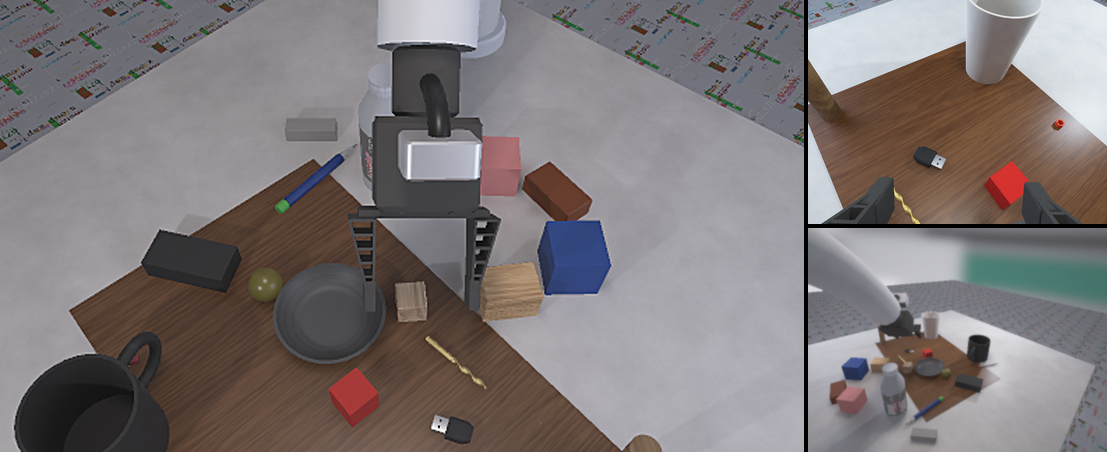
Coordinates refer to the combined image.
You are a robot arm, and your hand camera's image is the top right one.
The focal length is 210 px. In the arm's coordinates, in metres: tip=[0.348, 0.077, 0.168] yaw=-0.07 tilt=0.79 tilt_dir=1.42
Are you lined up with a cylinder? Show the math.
Cylinder: at (821, 97)
Going straight down, the gripper lands at: (948, 221)
Gap right in the picture ~ -0.134 m
Gap up in the picture ~ 0.099 m
Picture right, in the arm's axes = (cos(yaw), sin(yaw)) = (cos(-0.07), sin(-0.07)) = (0.998, -0.070)
Picture up, in the arm's axes = (-sin(yaw), cos(yaw)) = (0.070, 0.998)
Move = gap right * picture right + gap up * picture up = -0.134 * (0.998, -0.070) + 0.099 * (0.070, 0.998) = (-0.127, 0.108) m
Target = tip + move = (0.348, 0.077) + (-0.127, 0.108) = (0.221, 0.185) m
Distance to move = sqrt((-0.127)**2 + 0.108**2) = 0.167 m
Lined up (within 0.02 m)? 0.167 >= 0.02, so no
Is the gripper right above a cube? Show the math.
Cube: at (1006, 184)
Going straight down, the gripper lands at: (948, 221)
Gap right in the picture ~ 0.049 m
Gap up in the picture ~ 0.028 m
Picture right, in the arm's axes = (cos(yaw), sin(yaw)) = (cos(-0.07), sin(-0.07)) = (0.998, -0.070)
Picture up, in the arm's axes = (-sin(yaw), cos(yaw)) = (0.070, 0.998)
Move = gap right * picture right + gap up * picture up = 0.049 * (0.998, -0.070) + 0.028 * (0.070, 0.998) = (0.051, 0.025) m
Target = tip + move = (0.348, 0.077) + (0.051, 0.025) = (0.399, 0.102) m
Distance to move = sqrt(0.051**2 + 0.025**2) = 0.057 m
Lined up (within 0.02 m)? 0.057 >= 0.02, so no
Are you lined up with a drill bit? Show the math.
Drill bit: at (906, 207)
Going straight down, the gripper lands at: (948, 221)
Gap right in the picture ~ -0.040 m
Gap up in the picture ~ 0.009 m
Picture right, in the arm's axes = (cos(yaw), sin(yaw)) = (cos(-0.07), sin(-0.07)) = (0.998, -0.070)
Picture up, in the arm's axes = (-sin(yaw), cos(yaw)) = (0.070, 0.998)
Move = gap right * picture right + gap up * picture up = -0.040 * (0.998, -0.070) + 0.009 * (0.070, 0.998) = (-0.039, 0.012) m
Target = tip + move = (0.348, 0.077) + (-0.039, 0.012) = (0.309, 0.089) m
Distance to move = sqrt((-0.039)**2 + 0.012**2) = 0.041 m
Lined up (within 0.02 m)? 0.041 >= 0.02, so no
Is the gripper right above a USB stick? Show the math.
USB stick: at (929, 158)
Going straight down, the gripper lands at: (948, 221)
Gap right in the picture ~ -0.024 m
Gap up in the picture ~ 0.056 m
Picture right, in the arm's axes = (cos(yaw), sin(yaw)) = (cos(-0.07), sin(-0.07)) = (0.998, -0.070)
Picture up, in the arm's axes = (-sin(yaw), cos(yaw)) = (0.070, 0.998)
Move = gap right * picture right + gap up * picture up = -0.024 * (0.998, -0.070) + 0.056 * (0.070, 0.998) = (-0.020, 0.058) m
Target = tip + move = (0.348, 0.077) + (-0.020, 0.058) = (0.328, 0.135) m
Distance to move = sqrt((-0.020)**2 + 0.058**2) = 0.061 m
Lined up (within 0.02 m)? 0.061 >= 0.02, so no
